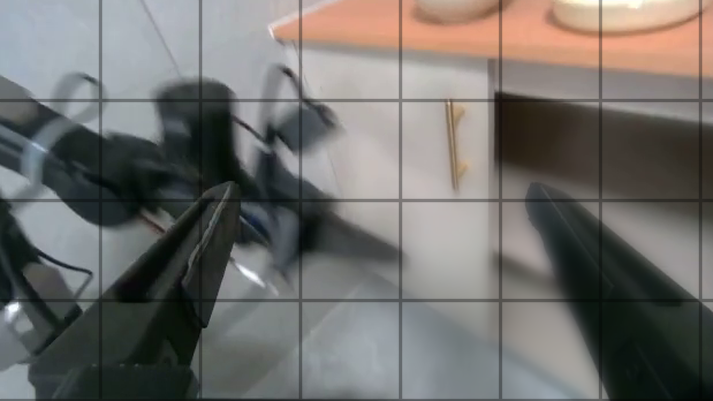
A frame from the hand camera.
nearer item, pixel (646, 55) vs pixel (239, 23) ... pixel (646, 55)
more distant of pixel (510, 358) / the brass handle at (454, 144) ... pixel (510, 358)
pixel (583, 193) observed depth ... 0.717 m
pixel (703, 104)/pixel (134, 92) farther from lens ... pixel (134, 92)
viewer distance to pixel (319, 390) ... 0.938 m
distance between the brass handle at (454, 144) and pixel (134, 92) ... 0.513 m
